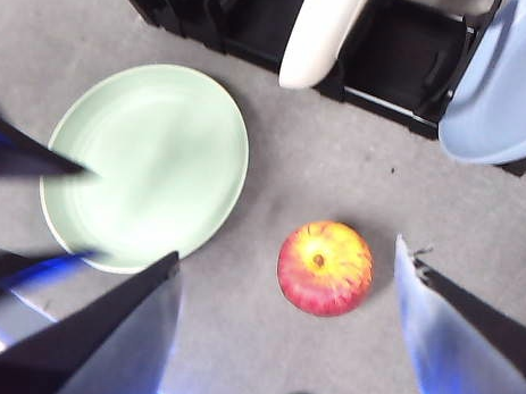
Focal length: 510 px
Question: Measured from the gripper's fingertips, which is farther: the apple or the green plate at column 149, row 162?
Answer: The green plate.

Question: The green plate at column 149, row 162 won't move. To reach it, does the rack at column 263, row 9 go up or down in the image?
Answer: Down.

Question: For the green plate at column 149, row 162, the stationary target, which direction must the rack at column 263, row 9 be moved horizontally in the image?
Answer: Left.

